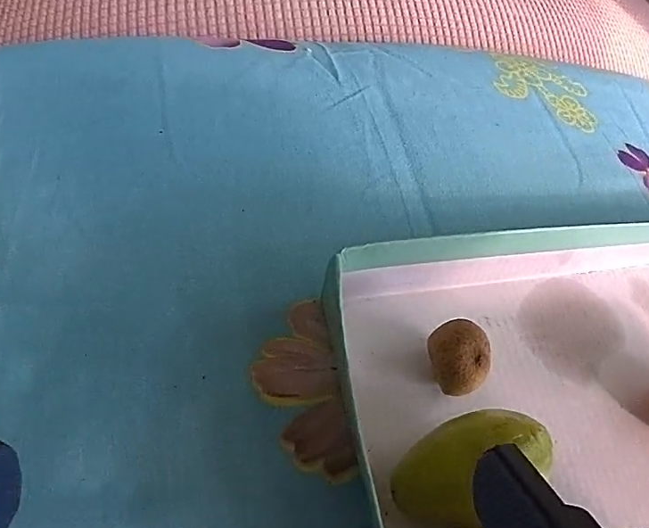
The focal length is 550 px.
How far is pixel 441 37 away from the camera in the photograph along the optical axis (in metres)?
0.39

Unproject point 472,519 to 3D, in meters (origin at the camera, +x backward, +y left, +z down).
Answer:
(-0.145, -0.046, 0.074)

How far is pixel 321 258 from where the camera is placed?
22.6 cm

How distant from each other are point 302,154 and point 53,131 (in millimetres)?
123

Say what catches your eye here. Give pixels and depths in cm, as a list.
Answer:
- blue floral cloth-covered counter (55,298): 19.1 cm

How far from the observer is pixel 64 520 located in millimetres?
147

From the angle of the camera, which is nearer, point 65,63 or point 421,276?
point 421,276

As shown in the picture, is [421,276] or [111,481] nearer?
[111,481]

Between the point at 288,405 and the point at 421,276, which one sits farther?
the point at 421,276

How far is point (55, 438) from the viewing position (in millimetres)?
162

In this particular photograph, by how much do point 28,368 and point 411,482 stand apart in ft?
0.45

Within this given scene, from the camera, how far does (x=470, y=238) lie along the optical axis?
0.21m

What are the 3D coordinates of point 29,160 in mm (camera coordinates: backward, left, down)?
(-225, 136, -50)

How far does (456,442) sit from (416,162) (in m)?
0.15

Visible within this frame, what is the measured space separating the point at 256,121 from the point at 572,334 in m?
0.18

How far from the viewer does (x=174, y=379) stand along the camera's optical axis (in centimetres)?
18.5

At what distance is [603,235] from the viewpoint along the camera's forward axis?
232 millimetres

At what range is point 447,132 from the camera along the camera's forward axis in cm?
28.6
